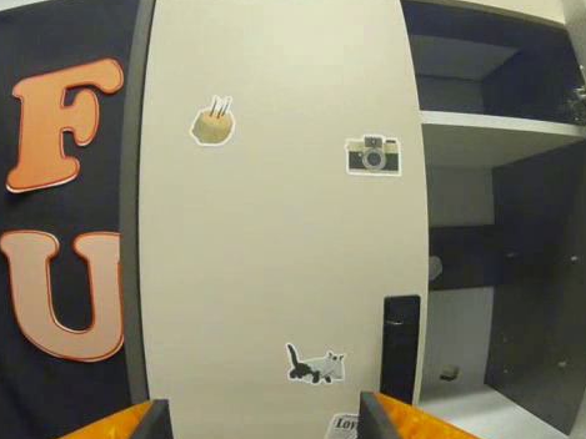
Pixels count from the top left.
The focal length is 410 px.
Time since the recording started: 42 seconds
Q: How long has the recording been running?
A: 42 seconds
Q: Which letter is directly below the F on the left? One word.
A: U
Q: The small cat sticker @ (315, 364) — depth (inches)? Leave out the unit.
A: 13.1
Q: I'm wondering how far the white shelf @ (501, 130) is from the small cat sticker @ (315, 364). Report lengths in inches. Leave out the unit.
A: 13.2
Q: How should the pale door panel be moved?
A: Pull or push it gently by the dark recessed handle, without scraping the stickers.
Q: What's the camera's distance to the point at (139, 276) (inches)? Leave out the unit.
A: 13.0
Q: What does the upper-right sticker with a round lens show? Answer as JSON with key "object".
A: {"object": "camera"}
